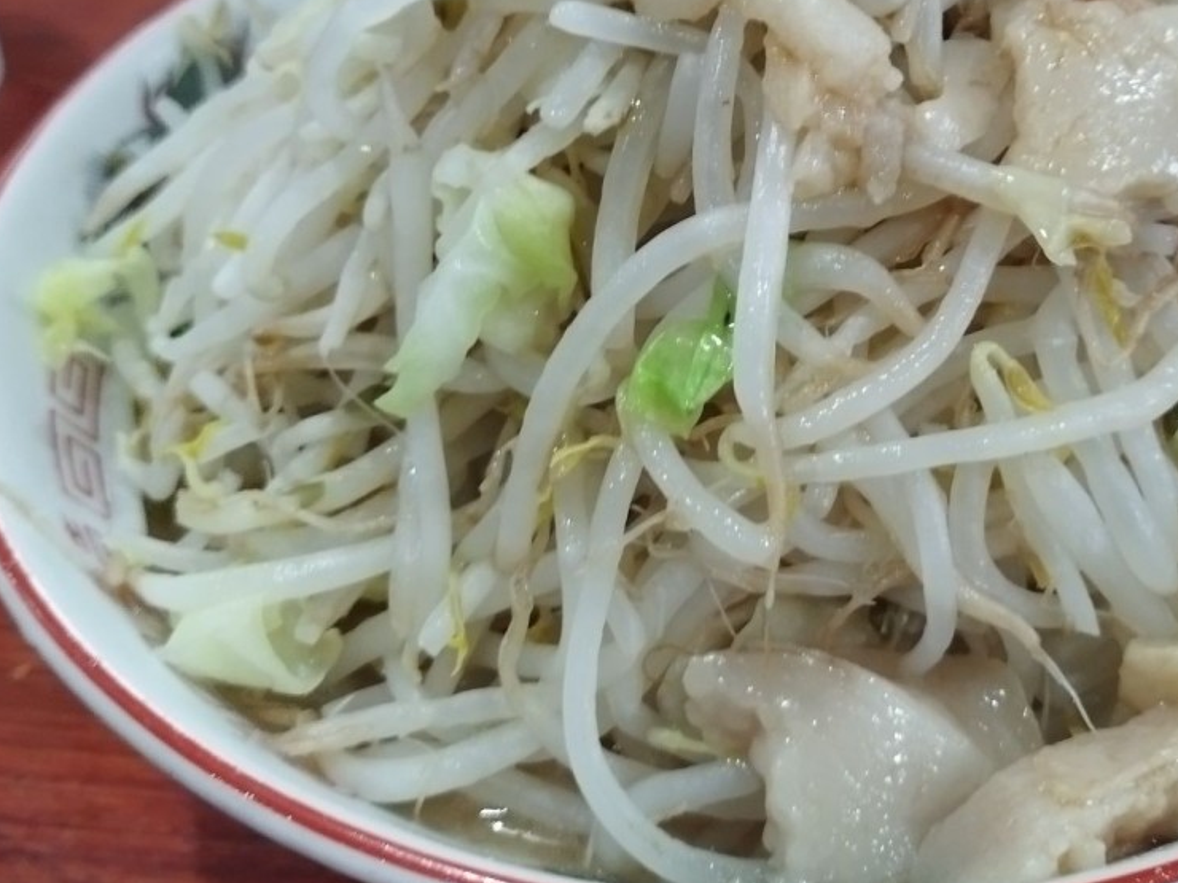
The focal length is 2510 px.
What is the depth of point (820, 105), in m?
0.33
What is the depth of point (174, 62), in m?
0.44
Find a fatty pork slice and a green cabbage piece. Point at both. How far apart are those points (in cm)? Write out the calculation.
Fatty pork slice: at (1127, 770), depth ≈ 31.9 cm
Green cabbage piece: at (484, 271), depth ≈ 33.5 cm
Difference across the image ≈ 10.4 cm
Depth difference = 33.5 − 31.9 = 1.6 cm
Straight-line distance = √(difference across the image² + depth difference²) = √(10.4² + 1.6²) = 10.5 cm
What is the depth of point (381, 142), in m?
0.36
